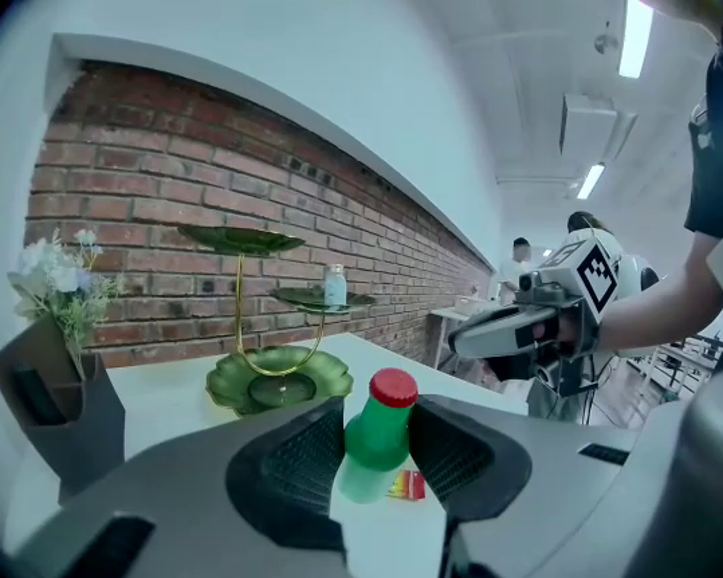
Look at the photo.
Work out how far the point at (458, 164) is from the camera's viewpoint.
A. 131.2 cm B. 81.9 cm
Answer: A. 131.2 cm
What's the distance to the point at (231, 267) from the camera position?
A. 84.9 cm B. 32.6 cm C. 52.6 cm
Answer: C. 52.6 cm
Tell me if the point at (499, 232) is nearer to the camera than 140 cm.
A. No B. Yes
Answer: A. No
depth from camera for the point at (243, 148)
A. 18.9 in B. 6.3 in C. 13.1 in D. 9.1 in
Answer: A. 18.9 in
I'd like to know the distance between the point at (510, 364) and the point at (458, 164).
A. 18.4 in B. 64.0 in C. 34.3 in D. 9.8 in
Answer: B. 64.0 in
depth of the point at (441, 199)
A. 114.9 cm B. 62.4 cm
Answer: A. 114.9 cm
